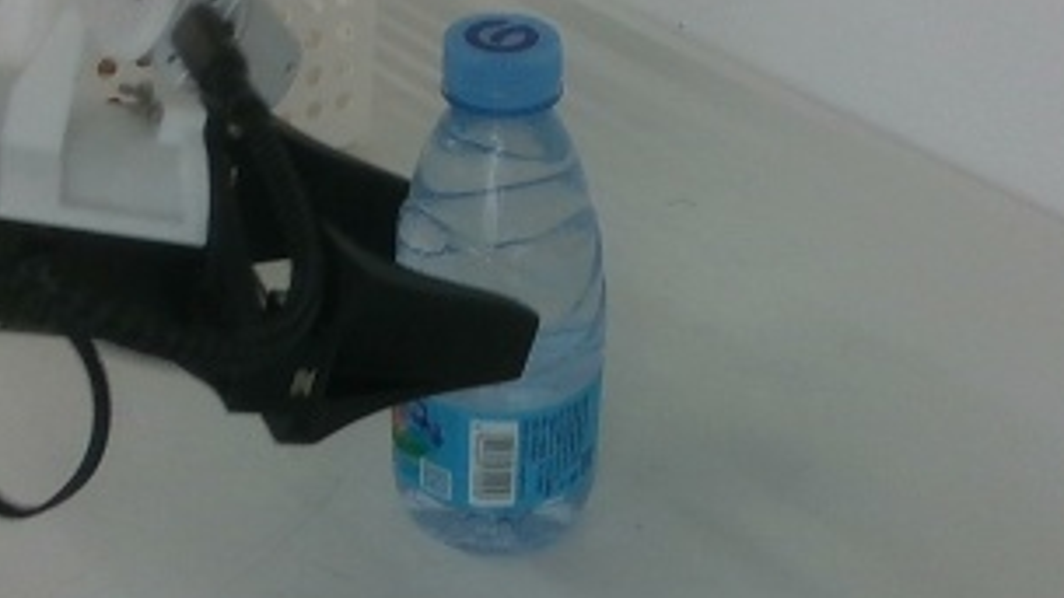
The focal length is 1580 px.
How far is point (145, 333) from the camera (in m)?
0.367
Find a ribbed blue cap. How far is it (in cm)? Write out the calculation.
Position in the image: (505, 47)
Endpoints: (446, 64), (561, 64)
Size in pixels = 561 - 446 = 115 px
Real size ≈ 3.0 cm
Distance = focal length · real size / size in pixels = 1580 · 3.0 / 115 = 41.2 cm
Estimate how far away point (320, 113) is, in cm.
68.2
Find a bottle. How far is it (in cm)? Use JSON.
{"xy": [498, 215], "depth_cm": 42.4}
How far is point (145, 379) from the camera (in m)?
0.569
